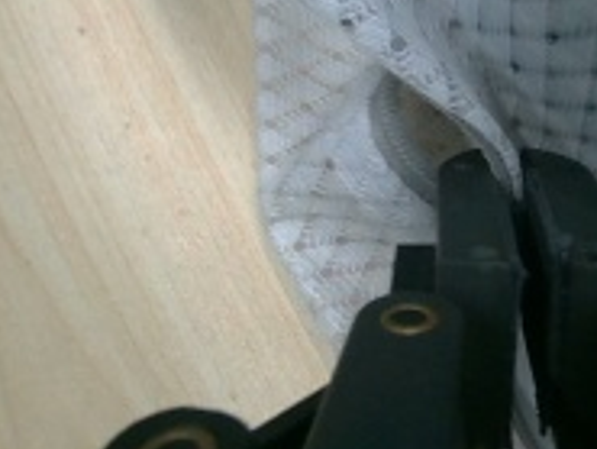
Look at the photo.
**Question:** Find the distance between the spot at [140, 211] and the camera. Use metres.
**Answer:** 0.13

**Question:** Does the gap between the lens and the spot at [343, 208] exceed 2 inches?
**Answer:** Yes

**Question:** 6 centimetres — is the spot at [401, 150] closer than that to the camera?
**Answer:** No

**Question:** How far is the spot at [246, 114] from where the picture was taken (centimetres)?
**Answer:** 13

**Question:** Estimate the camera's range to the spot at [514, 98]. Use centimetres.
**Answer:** 10

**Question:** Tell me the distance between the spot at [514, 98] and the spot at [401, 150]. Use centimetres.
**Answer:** 2

